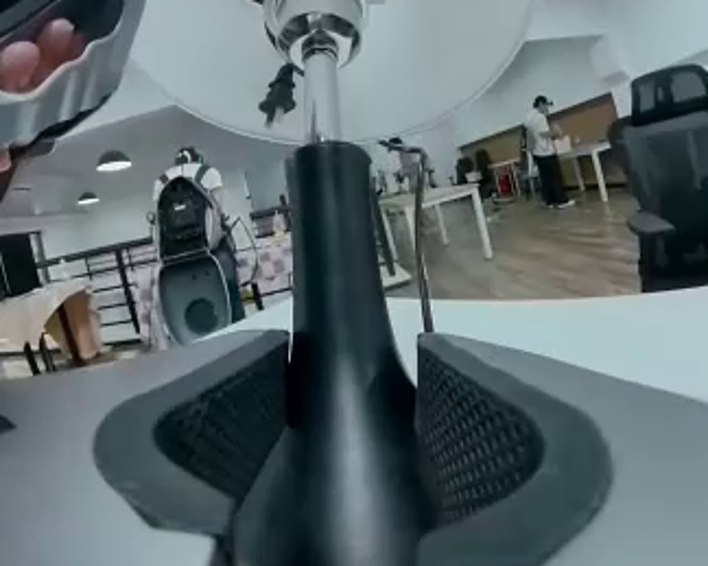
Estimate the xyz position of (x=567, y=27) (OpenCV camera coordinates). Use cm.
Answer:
(254.0, -273.8, 266.0)

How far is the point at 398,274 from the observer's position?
3.29 metres

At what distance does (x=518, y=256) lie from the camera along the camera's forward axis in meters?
2.99

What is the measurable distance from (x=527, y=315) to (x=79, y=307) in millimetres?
3444

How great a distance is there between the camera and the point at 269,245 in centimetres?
197.0

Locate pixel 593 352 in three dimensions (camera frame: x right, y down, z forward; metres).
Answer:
(0.280, 0.099, 0.364)

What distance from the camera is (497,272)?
2.82 meters

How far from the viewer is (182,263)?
1524 mm

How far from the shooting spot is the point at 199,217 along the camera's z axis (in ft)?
5.30

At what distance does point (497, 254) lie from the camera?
3272 mm

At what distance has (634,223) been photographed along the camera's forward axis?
0.74 meters

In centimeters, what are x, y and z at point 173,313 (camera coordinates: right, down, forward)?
(-86.0, 18.3, 154.9)

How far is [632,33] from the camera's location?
7.918 ft

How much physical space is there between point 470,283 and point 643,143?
1.97 metres

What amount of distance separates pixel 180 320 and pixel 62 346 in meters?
2.30
